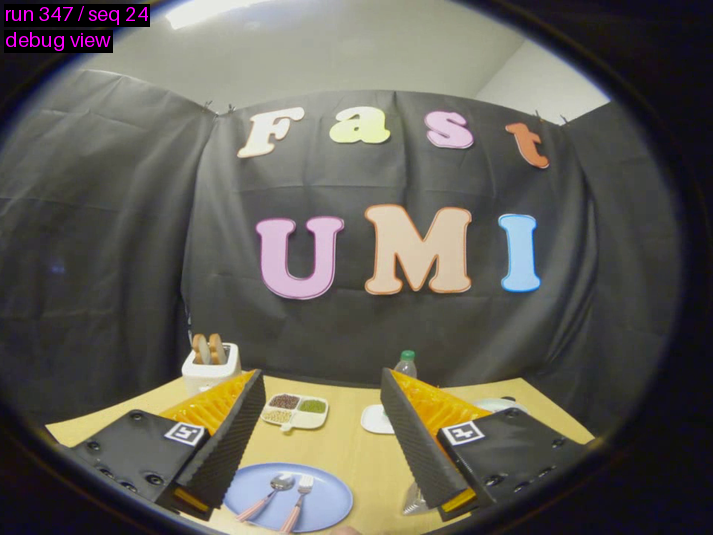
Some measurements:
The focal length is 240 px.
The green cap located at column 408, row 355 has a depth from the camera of 48.7 centimetres.
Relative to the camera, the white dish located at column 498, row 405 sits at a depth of 46.0 centimetres.
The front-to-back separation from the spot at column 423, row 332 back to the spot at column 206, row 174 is 13.2 centimetres.
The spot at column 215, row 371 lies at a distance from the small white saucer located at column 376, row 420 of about 39.3 centimetres.
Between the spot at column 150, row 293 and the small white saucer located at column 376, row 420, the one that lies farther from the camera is the spot at column 150, row 293.
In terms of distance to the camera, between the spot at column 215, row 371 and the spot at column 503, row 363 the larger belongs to the spot at column 503, row 363.
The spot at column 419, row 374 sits 69.4 centimetres from the camera.
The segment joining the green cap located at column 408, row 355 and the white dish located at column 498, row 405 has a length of 34.0 centimetres.
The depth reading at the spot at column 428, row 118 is 75.3 centimetres.
